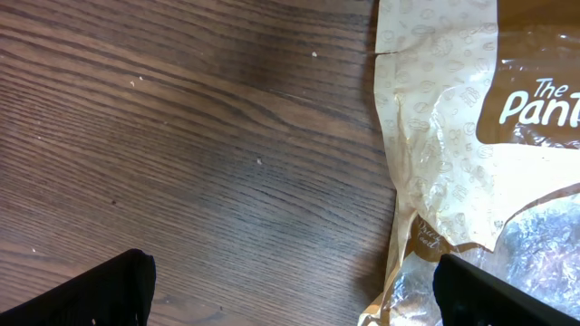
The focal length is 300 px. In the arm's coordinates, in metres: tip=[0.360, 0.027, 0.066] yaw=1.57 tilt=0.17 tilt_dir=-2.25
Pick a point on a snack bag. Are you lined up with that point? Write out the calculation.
Snack bag: pixel (478, 64)
Spot straight below the gripper: (307, 180)
Gap right in the picture ≈ 0.065 m
Gap up in the picture ≈ 0.063 m
Picture right, in the arm's axes = (cos(yaw), sin(yaw)) = (cos(1.57), sin(1.57)) = (0.001, 1.000)
Picture up, in the arm's axes = (-sin(yaw), cos(yaw)) = (-1.000, 0.001)
Move = gap right · picture right + gap up · picture up = 0.065 · (0.001, 1.000) + 0.063 · (-1.000, 0.001) = (-0.063, 0.065) m
New position = tip + move = (0.360, 0.027) + (-0.063, 0.065) = (0.297, 0.092) m
Length of the move = √((-0.063)² + 0.065²) = 0.091 m
Lined up (within 0.02 m)? 0.091 ≥ 0.02, so no
